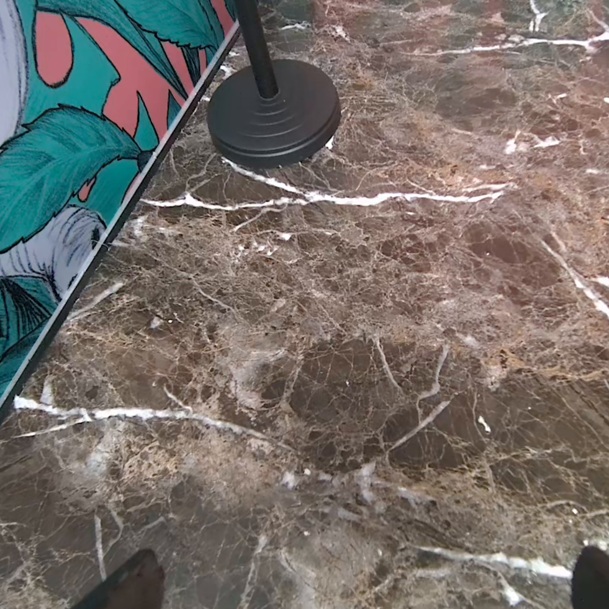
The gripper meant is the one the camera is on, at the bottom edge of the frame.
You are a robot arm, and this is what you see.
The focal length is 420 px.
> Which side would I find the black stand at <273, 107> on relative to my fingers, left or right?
Left.
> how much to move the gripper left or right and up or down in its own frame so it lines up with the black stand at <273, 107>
Left 6.8 centimetres, then up 8.7 centimetres.
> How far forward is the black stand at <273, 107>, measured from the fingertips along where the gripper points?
32.4 centimetres.
